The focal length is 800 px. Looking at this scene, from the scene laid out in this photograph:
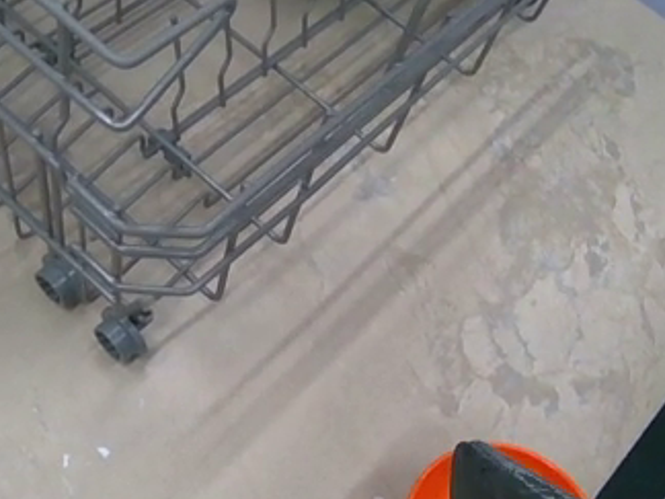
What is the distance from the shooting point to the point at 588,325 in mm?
570

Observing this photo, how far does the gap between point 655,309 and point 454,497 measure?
0.493 meters

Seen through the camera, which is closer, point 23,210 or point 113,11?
point 23,210

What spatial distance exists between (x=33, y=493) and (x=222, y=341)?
0.480 feet

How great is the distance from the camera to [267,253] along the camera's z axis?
1.777ft

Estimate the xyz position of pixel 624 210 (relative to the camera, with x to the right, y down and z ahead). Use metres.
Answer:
(0.220, -0.028, 0.633)

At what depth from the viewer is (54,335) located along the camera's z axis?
0.476 m

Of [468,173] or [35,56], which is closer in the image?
[35,56]

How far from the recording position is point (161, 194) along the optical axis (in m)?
0.545

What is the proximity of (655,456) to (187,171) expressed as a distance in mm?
365

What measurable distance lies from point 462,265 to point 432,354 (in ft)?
0.248

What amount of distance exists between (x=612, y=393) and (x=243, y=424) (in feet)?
0.824

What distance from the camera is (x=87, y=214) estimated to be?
14.99 inches

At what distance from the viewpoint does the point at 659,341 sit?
1.890 ft

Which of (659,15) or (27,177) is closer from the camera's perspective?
(27,177)

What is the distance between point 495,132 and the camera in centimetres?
64.7

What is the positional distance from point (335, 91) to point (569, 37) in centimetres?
23.0

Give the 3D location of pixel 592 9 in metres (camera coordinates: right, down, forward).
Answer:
(0.228, -0.211, 0.752)

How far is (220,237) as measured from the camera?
383 millimetres

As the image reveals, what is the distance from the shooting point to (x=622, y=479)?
1.686 feet

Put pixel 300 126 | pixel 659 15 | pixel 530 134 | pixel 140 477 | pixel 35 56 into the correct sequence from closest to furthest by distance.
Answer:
pixel 35 56 → pixel 140 477 → pixel 300 126 → pixel 530 134 → pixel 659 15

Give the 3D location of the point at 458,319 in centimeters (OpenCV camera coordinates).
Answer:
(8.4, 4.8, 54.9)

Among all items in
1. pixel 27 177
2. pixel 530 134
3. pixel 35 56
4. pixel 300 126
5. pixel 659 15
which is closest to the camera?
pixel 35 56
